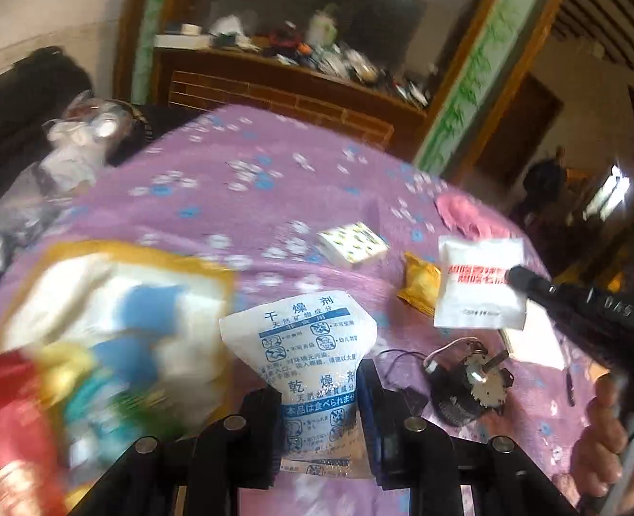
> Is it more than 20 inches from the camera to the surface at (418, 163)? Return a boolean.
true
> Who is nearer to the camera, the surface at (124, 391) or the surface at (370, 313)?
the surface at (124, 391)
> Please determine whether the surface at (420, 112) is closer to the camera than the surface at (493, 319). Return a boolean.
false
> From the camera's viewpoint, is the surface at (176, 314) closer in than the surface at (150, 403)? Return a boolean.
false
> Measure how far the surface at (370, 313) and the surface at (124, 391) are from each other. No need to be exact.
10 inches
